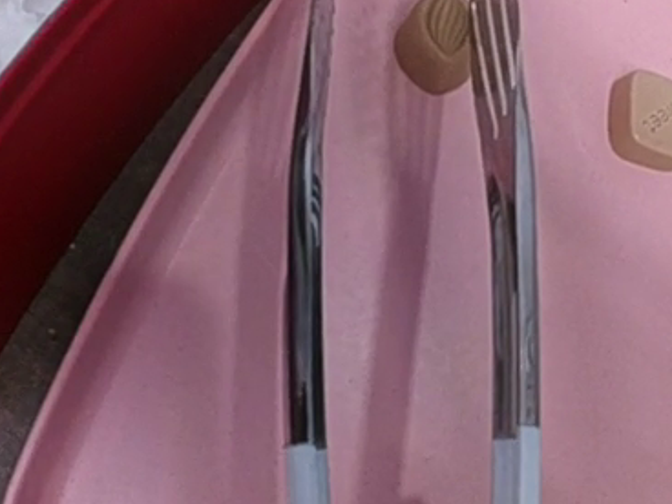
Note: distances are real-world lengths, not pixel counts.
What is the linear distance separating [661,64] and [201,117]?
0.136 metres

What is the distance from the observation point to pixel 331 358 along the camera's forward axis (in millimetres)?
140

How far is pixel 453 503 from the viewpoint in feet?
0.449

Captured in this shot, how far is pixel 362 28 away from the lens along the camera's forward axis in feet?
0.509

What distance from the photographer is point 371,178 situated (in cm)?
14.8

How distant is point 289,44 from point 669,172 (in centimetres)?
11.1

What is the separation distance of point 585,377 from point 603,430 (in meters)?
0.015

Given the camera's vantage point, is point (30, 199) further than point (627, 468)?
No

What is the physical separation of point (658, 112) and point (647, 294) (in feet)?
0.166

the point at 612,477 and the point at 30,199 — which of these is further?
the point at 612,477

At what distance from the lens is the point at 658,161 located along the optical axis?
0.154 meters

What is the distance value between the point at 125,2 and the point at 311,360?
7.0cm

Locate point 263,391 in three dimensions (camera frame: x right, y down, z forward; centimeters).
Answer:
(-1.6, 3.1, 13.7)

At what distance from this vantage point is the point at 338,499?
134 millimetres

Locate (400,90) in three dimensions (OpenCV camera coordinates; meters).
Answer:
(0.016, -0.041, 0.153)

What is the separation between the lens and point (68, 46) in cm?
9.4

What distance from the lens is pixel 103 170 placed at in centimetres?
13.4

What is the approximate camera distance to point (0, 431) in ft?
0.427

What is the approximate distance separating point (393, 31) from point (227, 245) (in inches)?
2.77

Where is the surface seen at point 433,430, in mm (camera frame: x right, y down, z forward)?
(22, 42, 140)

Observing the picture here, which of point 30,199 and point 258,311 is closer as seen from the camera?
point 30,199
